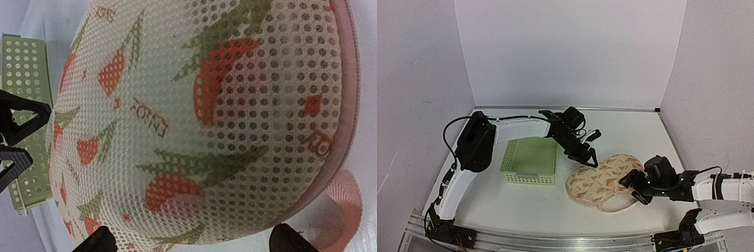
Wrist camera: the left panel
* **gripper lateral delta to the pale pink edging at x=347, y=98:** right 4.0cm
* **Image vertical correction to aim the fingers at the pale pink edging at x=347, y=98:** up
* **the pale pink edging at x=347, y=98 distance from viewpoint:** 5.0cm
